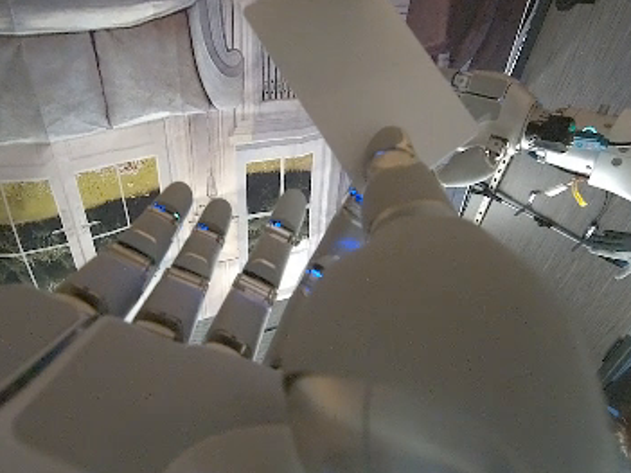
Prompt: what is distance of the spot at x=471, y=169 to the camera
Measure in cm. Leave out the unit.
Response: 49.6

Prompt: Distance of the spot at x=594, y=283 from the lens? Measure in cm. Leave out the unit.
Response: 196.9

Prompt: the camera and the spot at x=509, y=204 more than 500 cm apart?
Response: no

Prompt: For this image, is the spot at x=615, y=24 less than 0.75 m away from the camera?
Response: no

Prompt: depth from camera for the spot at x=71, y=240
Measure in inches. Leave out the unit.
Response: 28.4

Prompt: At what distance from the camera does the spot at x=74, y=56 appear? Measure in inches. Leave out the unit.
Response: 23.7

